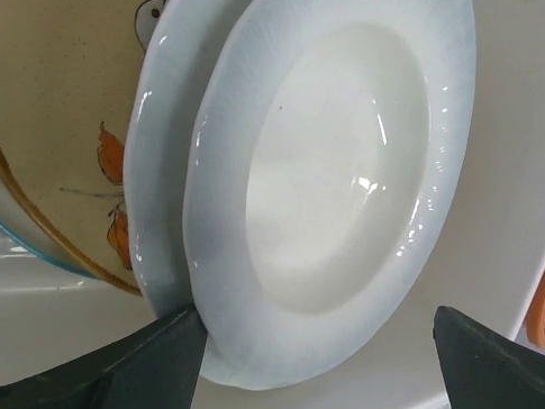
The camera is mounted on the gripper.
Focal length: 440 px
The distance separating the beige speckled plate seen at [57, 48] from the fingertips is 13.9 centimetres.
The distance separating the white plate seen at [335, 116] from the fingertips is 9.2 centimetres.
